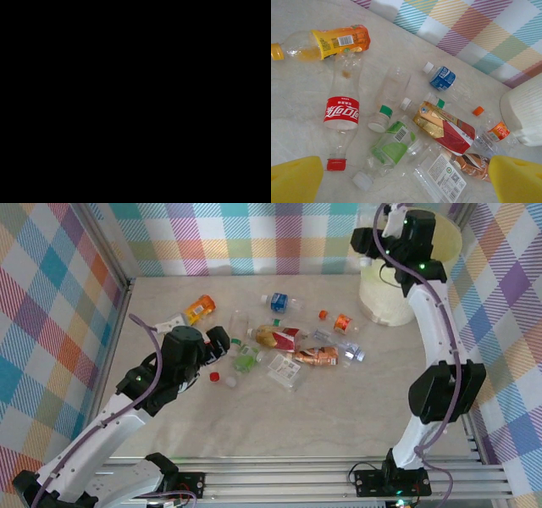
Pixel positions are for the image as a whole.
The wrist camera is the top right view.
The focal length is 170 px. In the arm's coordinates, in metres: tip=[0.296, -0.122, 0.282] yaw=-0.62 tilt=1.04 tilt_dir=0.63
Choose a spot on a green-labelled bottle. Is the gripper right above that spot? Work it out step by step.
Green-labelled bottle: pixel (390, 148)
Where the gripper would land: (336, 185)
Error right in the image ≈ 0.075 m
Error up in the image ≈ 0.061 m
Image right, in the arm's axes = (cos(yaw), sin(yaw)) = (cos(-0.62), sin(-0.62)) = (0.814, -0.581)
Image up, in the arm's axes = (-sin(yaw), cos(yaw)) = (0.581, 0.814)
Move = error right × image right + error up × image up = 0.075 × (0.814, -0.581) + 0.061 × (0.581, 0.814) = (0.096, 0.006) m
New position = tip + move = (0.296, -0.122) + (0.096, 0.006) = (0.392, -0.116) m
Distance to move = √(0.096² + 0.006²) = 0.096 m
Lined up (within 0.02 m)? 0.096 ≥ 0.02, so no
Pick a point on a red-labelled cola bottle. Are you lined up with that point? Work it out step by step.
Red-labelled cola bottle: pixel (342, 111)
Where the gripper would land: (336, 185)
Error right in the image ≈ -0.019 m, after correcting for the viewing angle (in raw pixels, the point is right of the landing spot)
Error up in the image ≈ 0.114 m
Image right, in the arm's axes = (cos(yaw), sin(yaw)) = (cos(-0.62), sin(-0.62)) = (0.814, -0.581)
Image up, in the arm's axes = (-sin(yaw), cos(yaw)) = (0.581, 0.814)
Move = error right × image right + error up × image up = -0.019 × (0.814, -0.581) + 0.114 × (0.581, 0.814) = (0.051, 0.104) m
New position = tip + move = (0.296, -0.122) + (0.051, 0.104) = (0.347, -0.018) m
Distance to move = √(0.051² + 0.104²) = 0.116 m
Lined up (within 0.02 m)? 0.116 ≥ 0.02, so no
